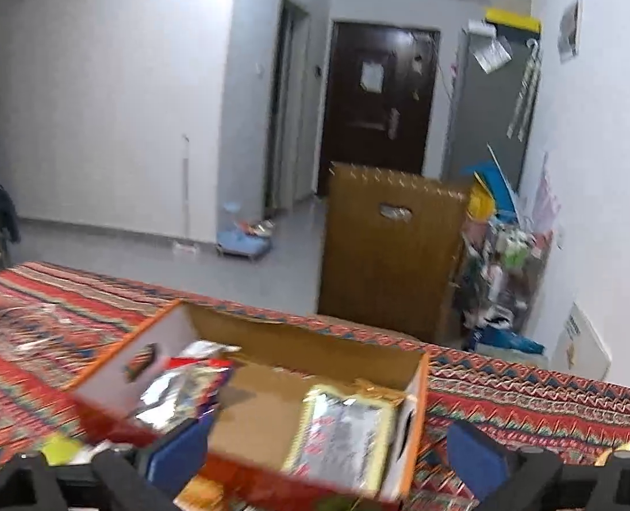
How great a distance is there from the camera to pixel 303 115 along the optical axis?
4.27 m

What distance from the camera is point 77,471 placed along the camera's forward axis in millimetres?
75

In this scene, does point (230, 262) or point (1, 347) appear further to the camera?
point (230, 262)

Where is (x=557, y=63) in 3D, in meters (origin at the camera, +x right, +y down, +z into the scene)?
(1.322, -1.141, 1.950)

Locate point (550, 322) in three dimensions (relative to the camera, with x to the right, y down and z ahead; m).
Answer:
(0.960, 0.244, 1.544)

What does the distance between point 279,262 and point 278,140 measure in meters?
1.41

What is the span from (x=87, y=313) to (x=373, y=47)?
448.4cm

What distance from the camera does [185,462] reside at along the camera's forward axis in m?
0.10

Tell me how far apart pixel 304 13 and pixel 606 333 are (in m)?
3.80

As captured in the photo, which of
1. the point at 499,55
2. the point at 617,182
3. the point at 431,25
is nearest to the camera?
the point at 617,182

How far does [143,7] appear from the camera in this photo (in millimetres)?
2563

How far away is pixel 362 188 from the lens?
3.924 feet

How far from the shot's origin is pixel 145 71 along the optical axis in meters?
2.72

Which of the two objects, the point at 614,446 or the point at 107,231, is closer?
the point at 614,446

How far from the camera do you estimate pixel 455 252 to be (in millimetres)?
1136

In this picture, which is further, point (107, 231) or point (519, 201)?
point (107, 231)

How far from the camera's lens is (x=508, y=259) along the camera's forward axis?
70.65 inches

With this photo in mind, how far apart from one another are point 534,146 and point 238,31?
2068mm

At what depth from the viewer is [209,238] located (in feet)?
9.81

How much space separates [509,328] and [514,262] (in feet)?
1.16

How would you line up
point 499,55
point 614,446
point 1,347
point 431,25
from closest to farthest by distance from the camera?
1. point 614,446
2. point 1,347
3. point 499,55
4. point 431,25

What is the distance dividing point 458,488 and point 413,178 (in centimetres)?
95.1

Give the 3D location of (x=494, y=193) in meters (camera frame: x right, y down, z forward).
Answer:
(1.068, -0.404, 2.405)
